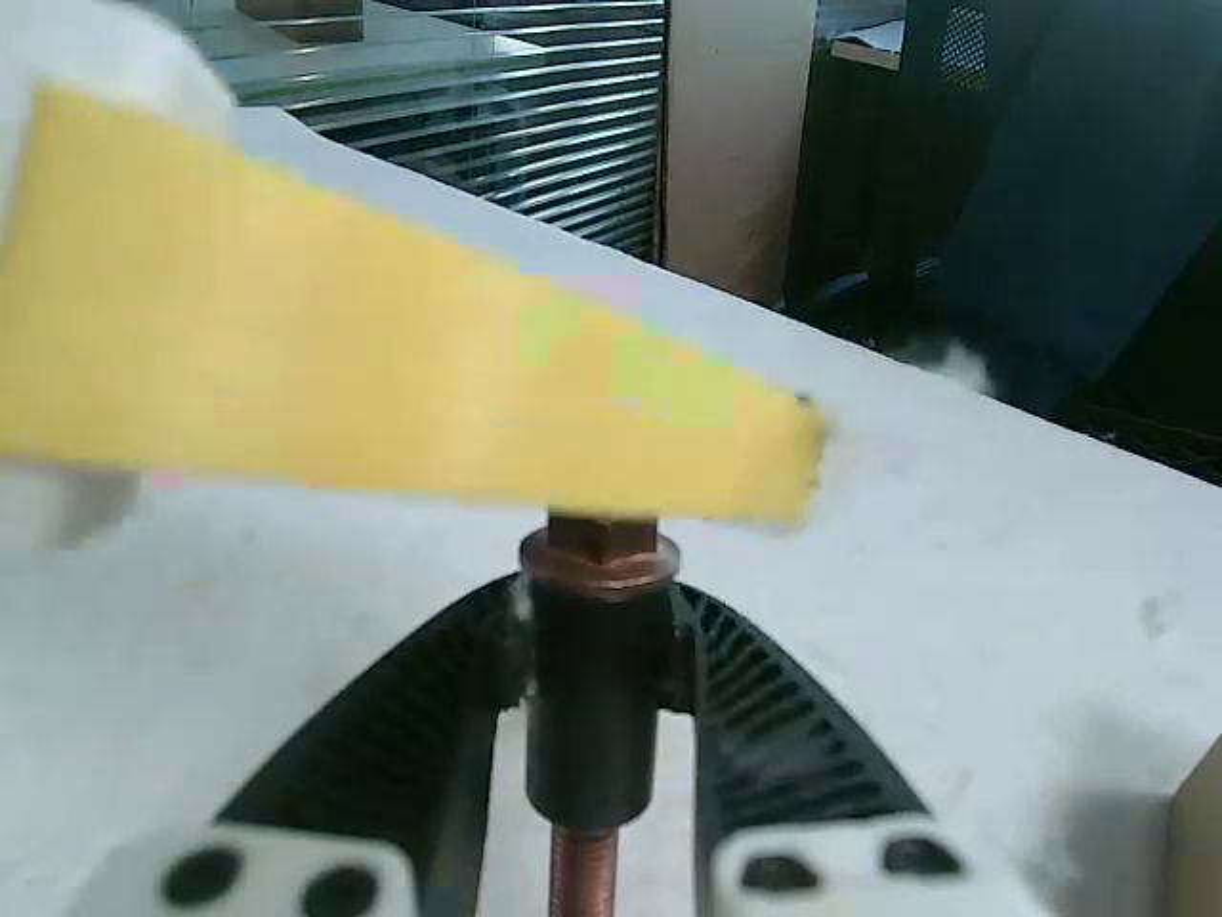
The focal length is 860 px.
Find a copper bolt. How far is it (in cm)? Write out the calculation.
Position in the image: (583, 858)
Edges: (550, 870), (615, 874)
Span in pixels = sqrt((615 - 550)**2 + (874 - 870)**2) = 65 px
Actual span ~ 1.0 cm
Depth = focal length * actual span / span in pixels = 860 * 1.0 / 65 = 13.2 cm
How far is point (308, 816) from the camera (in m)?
0.082
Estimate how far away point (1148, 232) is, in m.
0.562
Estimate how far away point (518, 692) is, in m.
0.119
